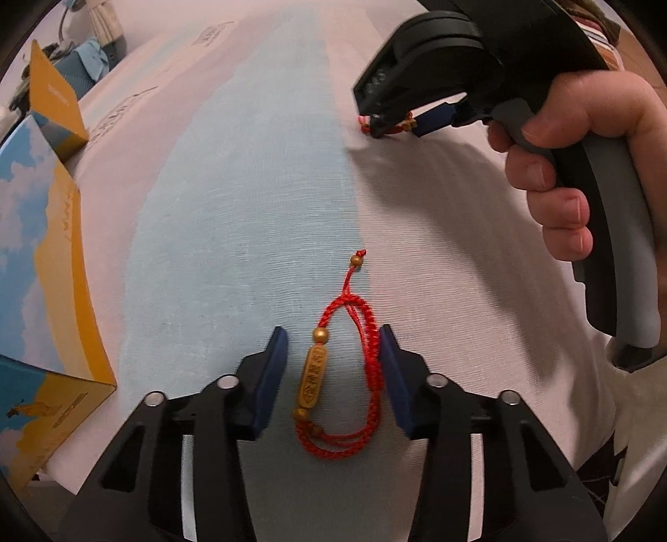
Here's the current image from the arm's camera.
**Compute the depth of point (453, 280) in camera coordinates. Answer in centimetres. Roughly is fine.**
13 centimetres from the camera.

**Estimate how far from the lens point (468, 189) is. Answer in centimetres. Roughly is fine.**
Roughly 16 centimetres.

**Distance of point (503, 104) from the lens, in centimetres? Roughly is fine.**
7 centimetres.

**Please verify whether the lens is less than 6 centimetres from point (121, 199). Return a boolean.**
False

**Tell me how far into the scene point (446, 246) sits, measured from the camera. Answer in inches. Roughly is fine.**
5 inches.

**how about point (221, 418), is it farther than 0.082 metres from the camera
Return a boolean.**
False

